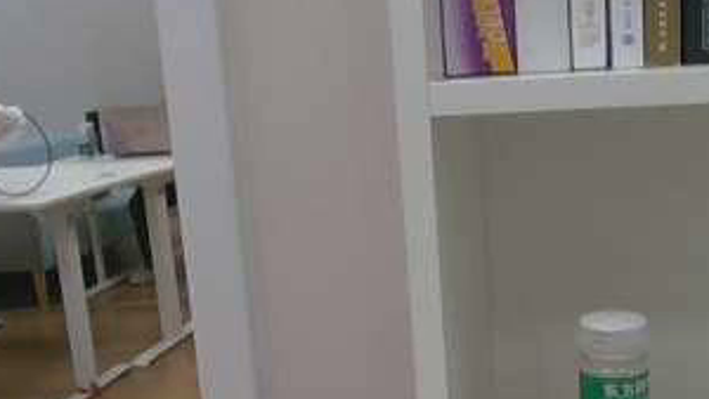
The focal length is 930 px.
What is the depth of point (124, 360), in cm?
358.0
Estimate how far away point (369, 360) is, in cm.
80.5
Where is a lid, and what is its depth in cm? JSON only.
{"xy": [608, 336], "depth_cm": 53.0}
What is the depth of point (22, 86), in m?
4.89
